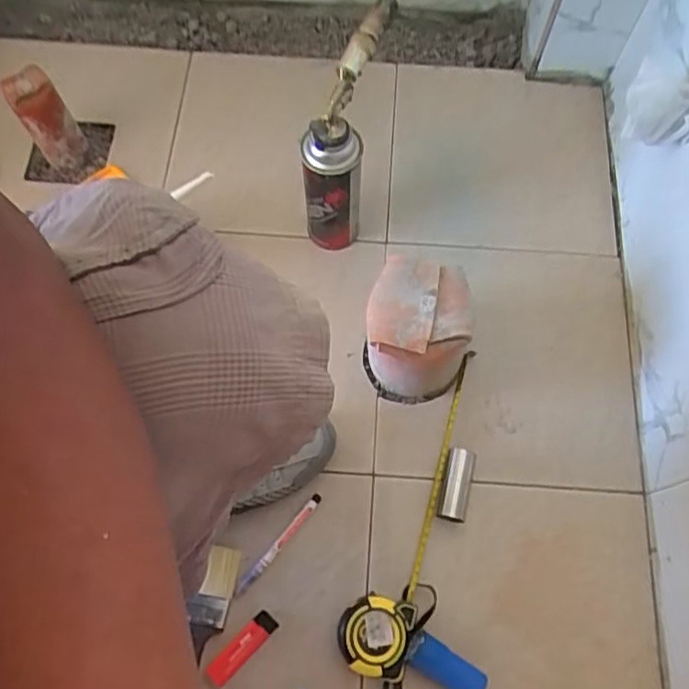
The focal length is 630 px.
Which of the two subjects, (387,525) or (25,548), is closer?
(25,548)

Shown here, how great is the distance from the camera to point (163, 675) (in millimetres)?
188

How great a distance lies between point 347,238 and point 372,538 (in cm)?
36.3

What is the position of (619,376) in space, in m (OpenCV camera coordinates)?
(0.317, 0.037, 0.729)

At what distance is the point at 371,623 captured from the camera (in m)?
0.61

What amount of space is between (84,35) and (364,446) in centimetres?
93.3

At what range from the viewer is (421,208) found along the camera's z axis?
35.73 inches

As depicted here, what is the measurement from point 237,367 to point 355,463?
1.535 ft

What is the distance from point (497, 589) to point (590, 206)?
1.597 ft

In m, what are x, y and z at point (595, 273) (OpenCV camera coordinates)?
(0.311, -0.088, 0.785)

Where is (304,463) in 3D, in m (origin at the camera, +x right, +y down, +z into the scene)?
(-0.043, 0.127, 0.675)

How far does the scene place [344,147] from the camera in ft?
2.17

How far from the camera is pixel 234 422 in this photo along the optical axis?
27.3 centimetres

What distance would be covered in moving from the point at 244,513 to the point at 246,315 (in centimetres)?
46.4

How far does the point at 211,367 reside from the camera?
0.26 meters

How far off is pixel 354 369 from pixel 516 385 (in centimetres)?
19.2

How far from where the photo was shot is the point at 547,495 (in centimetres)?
69.3

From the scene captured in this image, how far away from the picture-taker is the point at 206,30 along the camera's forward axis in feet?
3.57

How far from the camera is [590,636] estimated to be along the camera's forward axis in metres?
0.65

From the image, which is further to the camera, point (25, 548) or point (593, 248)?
point (593, 248)

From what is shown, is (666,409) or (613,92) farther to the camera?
(613,92)

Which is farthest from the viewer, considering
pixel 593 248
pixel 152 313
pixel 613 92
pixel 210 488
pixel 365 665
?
pixel 613 92

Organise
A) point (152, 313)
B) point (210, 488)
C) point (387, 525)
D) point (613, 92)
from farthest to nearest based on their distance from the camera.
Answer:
1. point (613, 92)
2. point (387, 525)
3. point (210, 488)
4. point (152, 313)
